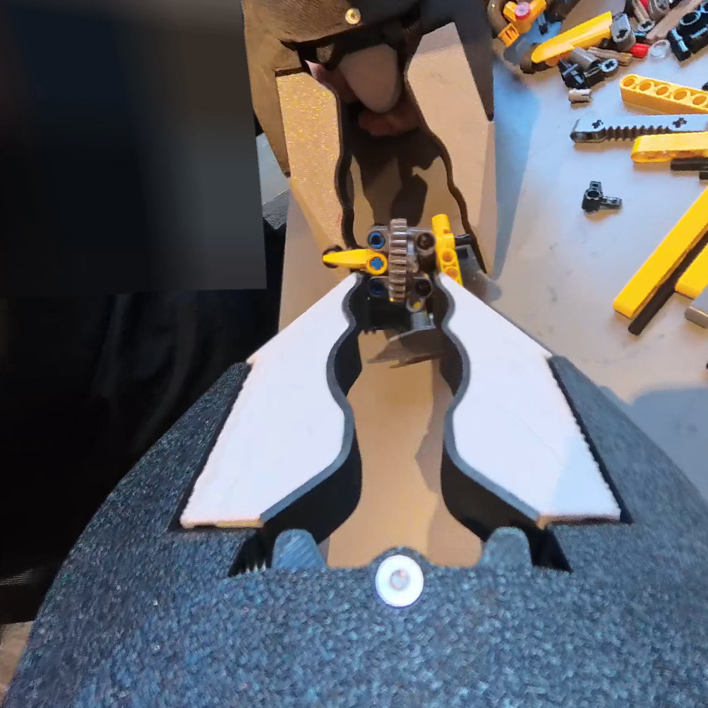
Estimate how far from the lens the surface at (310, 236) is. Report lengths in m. 0.286 m
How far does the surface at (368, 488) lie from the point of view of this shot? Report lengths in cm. 20.3 cm
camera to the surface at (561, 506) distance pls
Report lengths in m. 0.063 m
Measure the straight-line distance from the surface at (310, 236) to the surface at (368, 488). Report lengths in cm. 17.3 cm
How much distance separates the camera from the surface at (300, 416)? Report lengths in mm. 84 mm
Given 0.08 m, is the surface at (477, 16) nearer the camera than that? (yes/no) no
